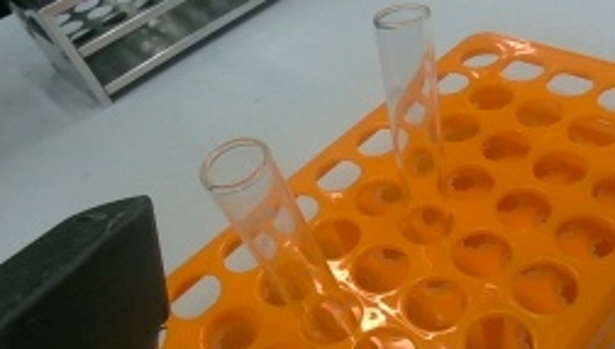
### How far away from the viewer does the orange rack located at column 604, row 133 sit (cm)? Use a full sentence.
Relative to the camera, the orange rack located at column 604, row 133 sits at a depth of 18.2 centimeters.

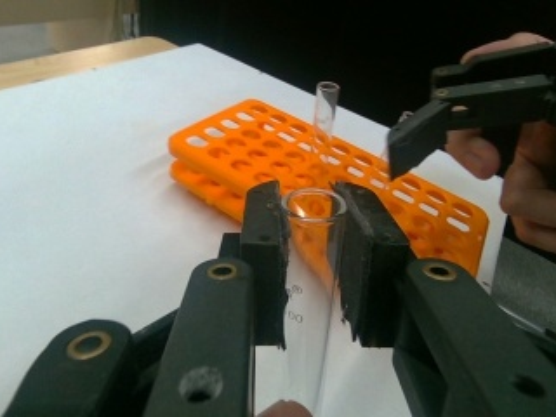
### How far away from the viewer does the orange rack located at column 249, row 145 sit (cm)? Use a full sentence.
Relative to the camera, the orange rack located at column 249, row 145 sits at a depth of 31.2 centimeters.

